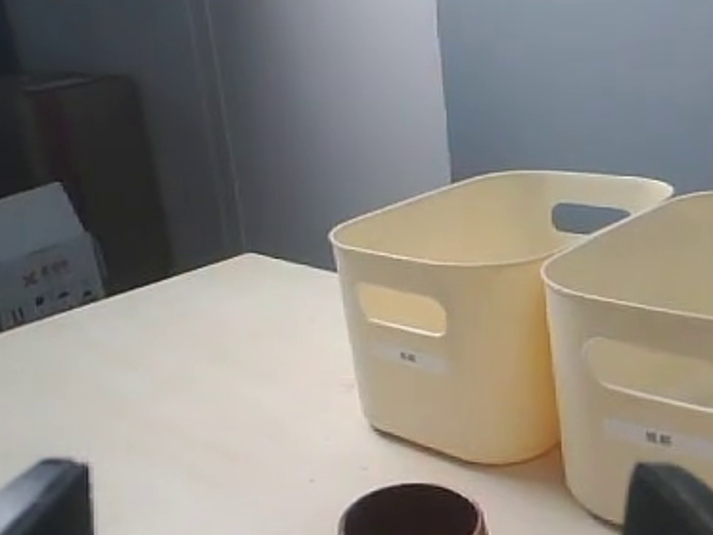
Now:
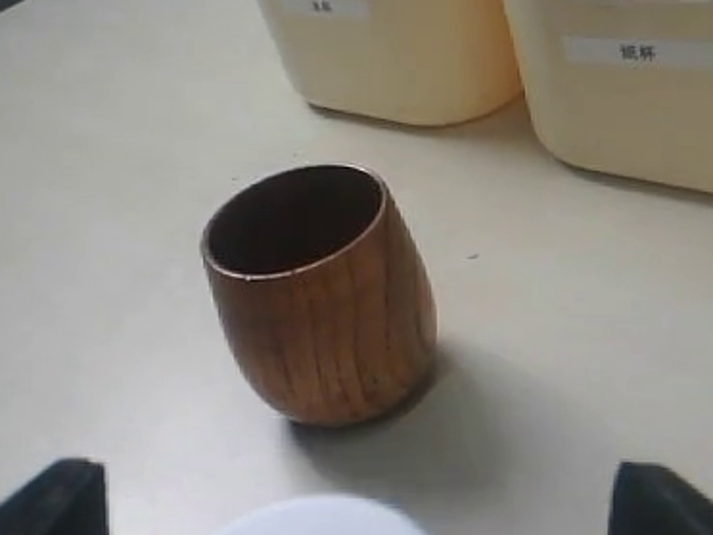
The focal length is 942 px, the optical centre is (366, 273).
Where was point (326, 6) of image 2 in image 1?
[412, 358]
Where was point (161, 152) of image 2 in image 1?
[247, 448]
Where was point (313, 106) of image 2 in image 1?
[377, 430]
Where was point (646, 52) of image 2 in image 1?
[665, 440]
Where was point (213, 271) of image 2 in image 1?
out of view
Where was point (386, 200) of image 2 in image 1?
[480, 519]
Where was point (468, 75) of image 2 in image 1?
[516, 429]
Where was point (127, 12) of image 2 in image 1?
[210, 323]
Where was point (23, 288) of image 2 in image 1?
out of view
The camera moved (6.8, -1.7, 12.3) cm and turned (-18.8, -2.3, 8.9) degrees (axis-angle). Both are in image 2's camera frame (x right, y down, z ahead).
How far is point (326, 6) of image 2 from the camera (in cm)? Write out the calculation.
Match in image 1: (412, 358)
Lens distortion: small
Without the rotation = (412, 358) rotated by (18.8, 2.3, -8.9) degrees = (440, 34)
Parallax in x = 440 - 326 = 114 px
Pixels from centre = 440 - 366 = 74 px
Depth = (focal length * move right - pixels from centre * move ahead) / parallax = (942 * 6.8 - 74 * 12.3) / 114 = (6405.6 - 910.2) / 114 = 5495.4 / 114 = 48.2 cm
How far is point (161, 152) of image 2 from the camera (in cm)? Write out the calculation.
Match in image 1: (247, 448)
Lens distortion: small
Without the rotation = (247, 448) rotated by (18.8, 2.3, -8.9) degrees = (290, 150)
Parallax in x = 290 - 161 = 129 px
Pixels from centre = 290 - 366 = -76 px
Depth = (focal length * move right - pixels from centre * move ahead) / parallax = (942 * 6.8 - (-76) * 12.3) / 129 = (6405.6 - (-934.8)) / 129 = 7340.4 / 129 = 56.9 cm
